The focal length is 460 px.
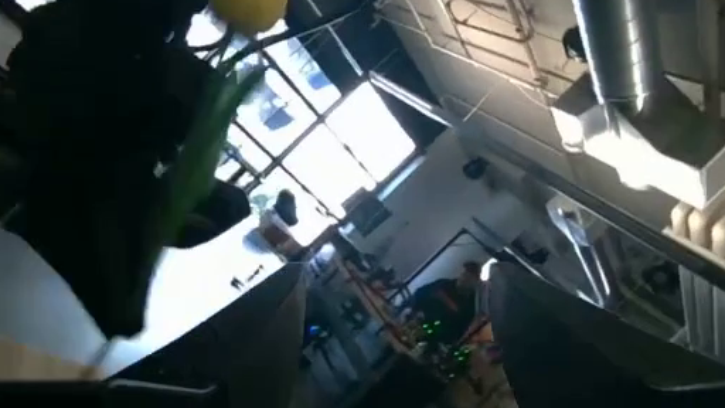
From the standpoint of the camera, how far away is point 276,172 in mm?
4955

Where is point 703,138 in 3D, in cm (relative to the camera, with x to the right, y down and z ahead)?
(163.4, -31.5, 218.6)

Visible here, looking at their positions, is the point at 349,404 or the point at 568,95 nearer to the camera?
the point at 568,95

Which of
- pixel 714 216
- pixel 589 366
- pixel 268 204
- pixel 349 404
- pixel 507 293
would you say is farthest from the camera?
pixel 268 204

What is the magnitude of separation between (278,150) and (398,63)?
65.79 inches

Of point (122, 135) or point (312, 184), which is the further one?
point (312, 184)

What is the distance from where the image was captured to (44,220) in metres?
0.21

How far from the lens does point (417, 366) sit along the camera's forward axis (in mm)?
3329

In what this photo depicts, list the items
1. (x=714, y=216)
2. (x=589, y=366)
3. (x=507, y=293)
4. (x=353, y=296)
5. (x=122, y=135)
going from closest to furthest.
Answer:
(x=589, y=366)
(x=507, y=293)
(x=122, y=135)
(x=714, y=216)
(x=353, y=296)

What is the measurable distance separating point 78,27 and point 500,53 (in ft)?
13.18

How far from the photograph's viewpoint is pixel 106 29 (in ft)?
0.79

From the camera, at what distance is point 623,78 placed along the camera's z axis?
2160 millimetres

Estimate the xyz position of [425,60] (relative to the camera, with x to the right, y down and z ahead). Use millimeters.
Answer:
(687, -1563, 5032)

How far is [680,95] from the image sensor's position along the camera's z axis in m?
2.38

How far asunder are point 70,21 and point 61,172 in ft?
0.28

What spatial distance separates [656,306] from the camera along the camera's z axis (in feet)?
15.21

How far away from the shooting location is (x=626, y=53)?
204.8cm

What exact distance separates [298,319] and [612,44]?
235.3 centimetres

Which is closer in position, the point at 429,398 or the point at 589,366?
the point at 589,366

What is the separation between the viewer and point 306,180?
5.04 meters

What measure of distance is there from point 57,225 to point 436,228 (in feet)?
15.76

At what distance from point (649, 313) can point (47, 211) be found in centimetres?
555.9

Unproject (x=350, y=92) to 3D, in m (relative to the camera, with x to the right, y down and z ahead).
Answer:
(-0.130, -1.211, 5.050)
